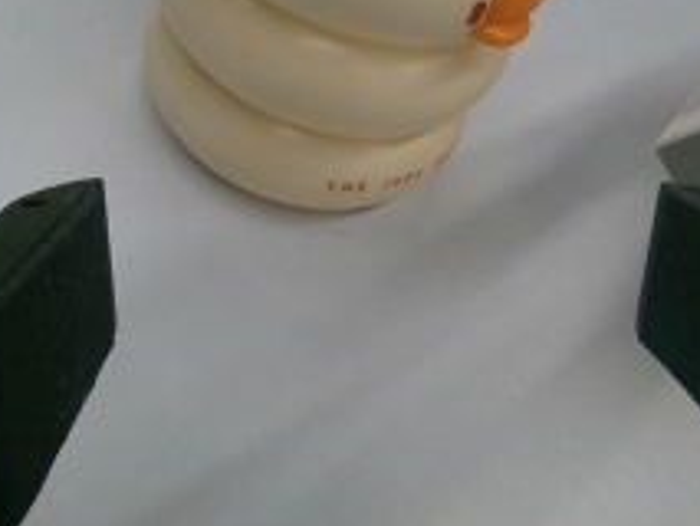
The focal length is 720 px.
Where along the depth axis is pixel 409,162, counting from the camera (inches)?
About 8 in
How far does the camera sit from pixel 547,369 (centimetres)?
About 21 cm
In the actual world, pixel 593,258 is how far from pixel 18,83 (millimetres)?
About 192 mm
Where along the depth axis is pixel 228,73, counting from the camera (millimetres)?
About 173 mm
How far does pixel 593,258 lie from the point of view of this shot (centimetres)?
About 24 cm
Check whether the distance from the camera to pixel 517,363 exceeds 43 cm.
No
